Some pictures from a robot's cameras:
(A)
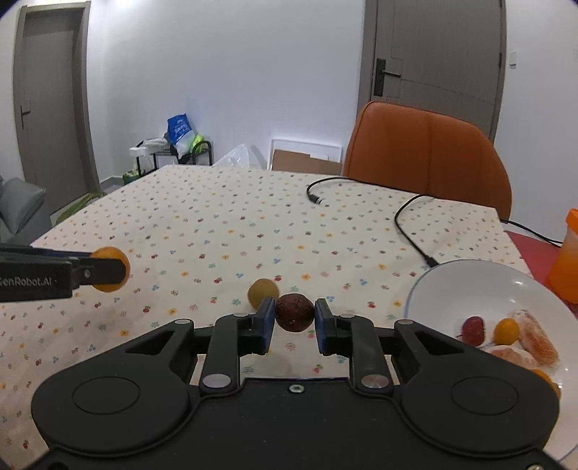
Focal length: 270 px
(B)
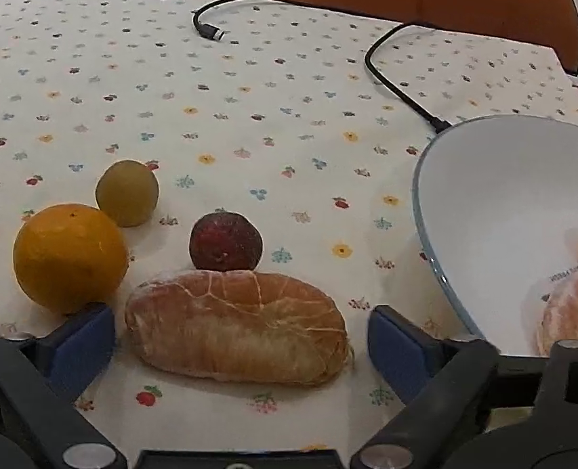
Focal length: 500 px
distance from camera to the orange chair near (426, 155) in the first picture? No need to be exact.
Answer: 0.57 meters.
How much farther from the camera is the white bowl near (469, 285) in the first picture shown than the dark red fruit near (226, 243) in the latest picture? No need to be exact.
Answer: 0.04 meters.
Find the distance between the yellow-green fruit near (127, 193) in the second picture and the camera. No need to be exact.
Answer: 0.18 meters.
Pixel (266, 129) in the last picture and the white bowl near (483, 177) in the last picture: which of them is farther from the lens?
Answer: Pixel (266, 129) in the last picture.
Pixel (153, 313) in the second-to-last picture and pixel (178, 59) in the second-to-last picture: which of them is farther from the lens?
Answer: Pixel (178, 59) in the second-to-last picture.
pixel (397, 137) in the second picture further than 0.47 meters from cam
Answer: Nope.
